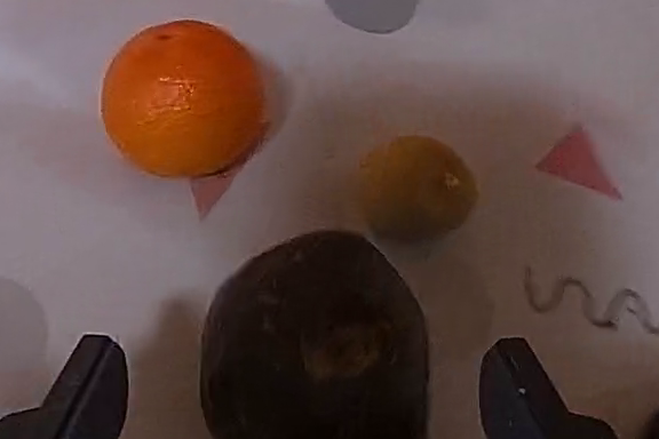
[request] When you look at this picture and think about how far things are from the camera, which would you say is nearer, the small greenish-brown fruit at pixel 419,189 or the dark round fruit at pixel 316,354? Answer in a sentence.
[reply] The closer one is the dark round fruit.
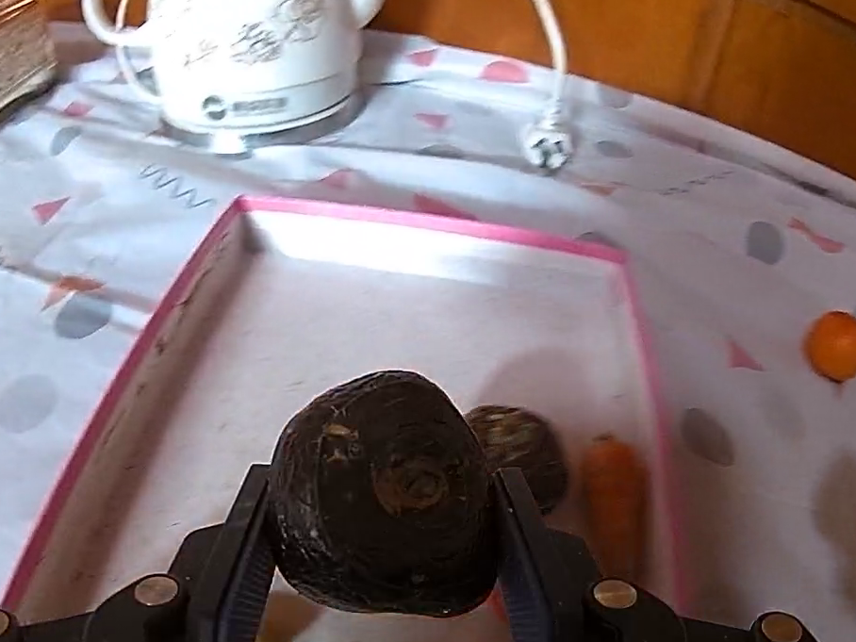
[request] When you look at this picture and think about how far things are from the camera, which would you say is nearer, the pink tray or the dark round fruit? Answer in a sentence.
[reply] The closer one is the dark round fruit.
